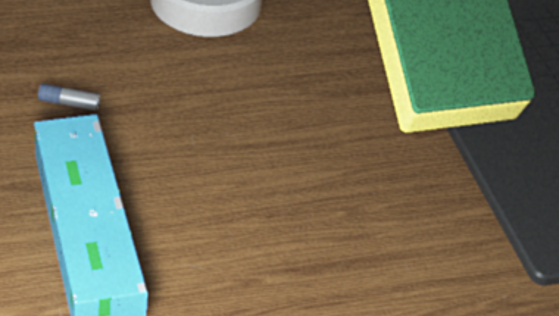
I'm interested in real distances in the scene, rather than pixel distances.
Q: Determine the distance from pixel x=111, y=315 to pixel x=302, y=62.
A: About 340 millimetres, straight-line.
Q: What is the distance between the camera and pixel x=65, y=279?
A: The camera is 848 millimetres from pixel x=65, y=279.
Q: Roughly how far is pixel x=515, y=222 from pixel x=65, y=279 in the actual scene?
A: Best guess: 349 millimetres.
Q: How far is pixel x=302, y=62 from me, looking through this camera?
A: It's about 1071 millimetres away.
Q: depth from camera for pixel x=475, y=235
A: Estimated at 946 millimetres.
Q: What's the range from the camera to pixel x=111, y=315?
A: 827 millimetres, roughly.
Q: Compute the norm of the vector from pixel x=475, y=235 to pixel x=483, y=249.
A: About 14 millimetres apart.
